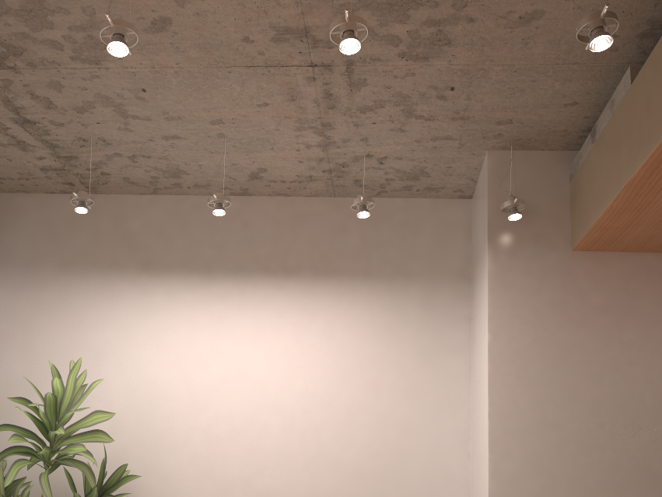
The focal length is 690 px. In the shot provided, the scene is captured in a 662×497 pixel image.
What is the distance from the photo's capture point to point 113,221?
4916 millimetres

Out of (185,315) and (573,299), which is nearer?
(573,299)

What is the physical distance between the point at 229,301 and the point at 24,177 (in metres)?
1.67

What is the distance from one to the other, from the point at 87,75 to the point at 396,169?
189cm

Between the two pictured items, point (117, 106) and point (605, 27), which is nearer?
point (605, 27)

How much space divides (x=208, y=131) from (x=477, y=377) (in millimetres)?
2147

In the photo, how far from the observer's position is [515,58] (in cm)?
324

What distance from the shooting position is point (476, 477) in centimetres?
393

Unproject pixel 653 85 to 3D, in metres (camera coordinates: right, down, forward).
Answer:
(1.25, -0.63, 2.77)

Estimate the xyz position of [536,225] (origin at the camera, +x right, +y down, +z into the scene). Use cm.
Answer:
(115, -12, 391)

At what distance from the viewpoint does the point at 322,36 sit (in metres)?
3.15

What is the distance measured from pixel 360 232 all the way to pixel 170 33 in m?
2.01

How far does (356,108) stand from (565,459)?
2.13 m

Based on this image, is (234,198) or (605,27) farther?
(234,198)

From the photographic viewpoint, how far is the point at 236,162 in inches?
173

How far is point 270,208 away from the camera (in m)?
4.85

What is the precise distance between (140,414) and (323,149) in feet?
6.88

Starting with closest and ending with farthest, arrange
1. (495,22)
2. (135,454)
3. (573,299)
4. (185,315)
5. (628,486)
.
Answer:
(495,22), (628,486), (573,299), (135,454), (185,315)

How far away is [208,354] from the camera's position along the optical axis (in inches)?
179

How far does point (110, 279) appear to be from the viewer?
477 centimetres

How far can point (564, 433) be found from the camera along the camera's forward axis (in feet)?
11.6

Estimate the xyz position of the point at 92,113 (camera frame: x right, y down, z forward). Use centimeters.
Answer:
(-134, -75, 389)

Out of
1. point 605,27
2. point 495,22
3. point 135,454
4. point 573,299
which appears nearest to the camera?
point 605,27
